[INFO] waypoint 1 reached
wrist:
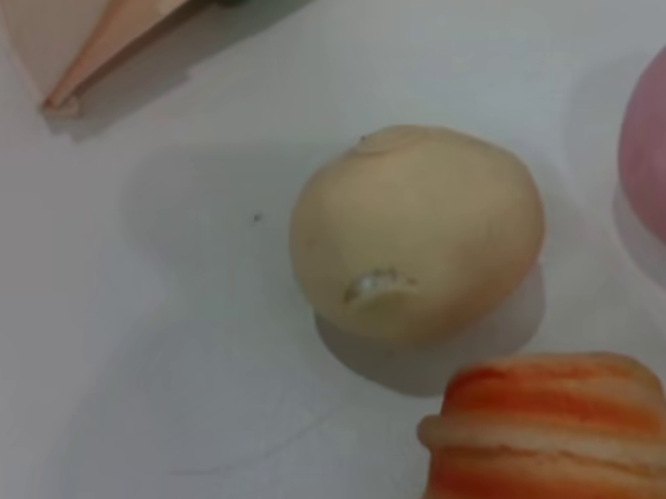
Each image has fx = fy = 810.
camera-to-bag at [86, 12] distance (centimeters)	25.6
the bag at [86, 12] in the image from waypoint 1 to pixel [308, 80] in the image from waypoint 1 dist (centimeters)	7.2
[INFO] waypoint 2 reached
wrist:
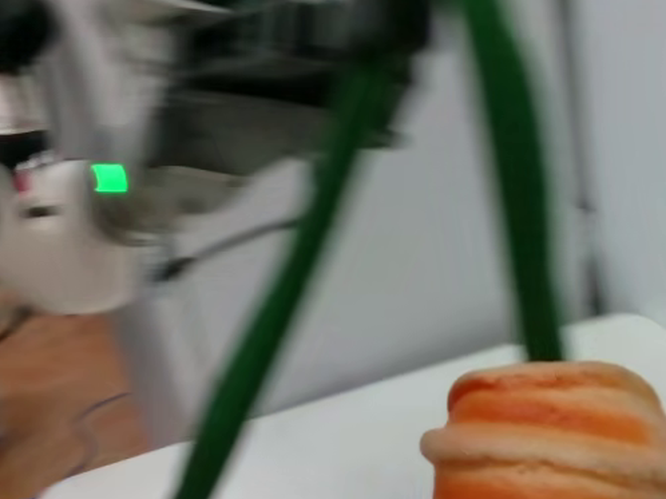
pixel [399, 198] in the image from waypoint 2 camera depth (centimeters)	71.6
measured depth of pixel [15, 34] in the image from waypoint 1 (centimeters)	26.4
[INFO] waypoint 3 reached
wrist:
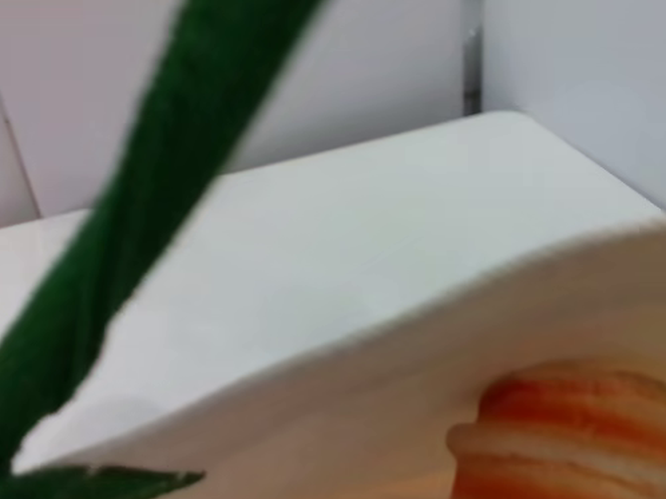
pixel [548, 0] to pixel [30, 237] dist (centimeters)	40.8
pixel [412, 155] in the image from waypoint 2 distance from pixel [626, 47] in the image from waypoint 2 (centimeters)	19.2
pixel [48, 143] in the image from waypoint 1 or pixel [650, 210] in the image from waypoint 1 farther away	pixel [48, 143] in the image from waypoint 1
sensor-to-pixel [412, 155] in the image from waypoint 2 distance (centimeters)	71.1
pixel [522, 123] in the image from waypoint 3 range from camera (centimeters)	65.2
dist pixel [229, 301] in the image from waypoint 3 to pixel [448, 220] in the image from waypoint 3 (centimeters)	15.9
